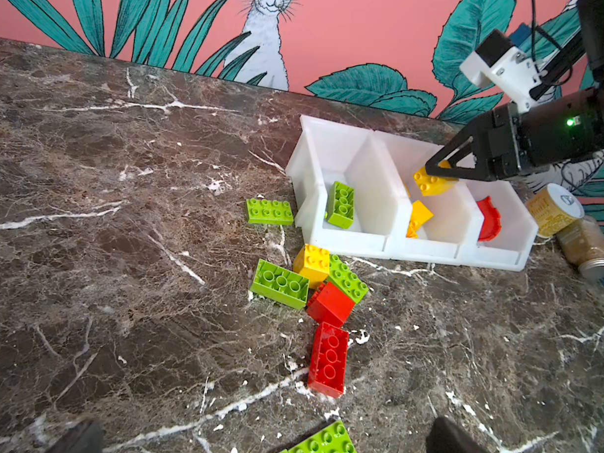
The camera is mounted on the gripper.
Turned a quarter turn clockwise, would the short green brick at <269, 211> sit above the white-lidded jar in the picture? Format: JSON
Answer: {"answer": "yes"}
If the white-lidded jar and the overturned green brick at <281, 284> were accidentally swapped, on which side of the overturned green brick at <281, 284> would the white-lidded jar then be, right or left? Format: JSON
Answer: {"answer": "left"}
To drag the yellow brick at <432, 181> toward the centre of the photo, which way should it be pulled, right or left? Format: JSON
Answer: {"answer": "left"}
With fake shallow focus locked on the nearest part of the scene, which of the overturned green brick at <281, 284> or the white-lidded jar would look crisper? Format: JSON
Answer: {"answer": "the overturned green brick"}
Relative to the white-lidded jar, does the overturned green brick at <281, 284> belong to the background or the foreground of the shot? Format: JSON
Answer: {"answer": "the foreground"}
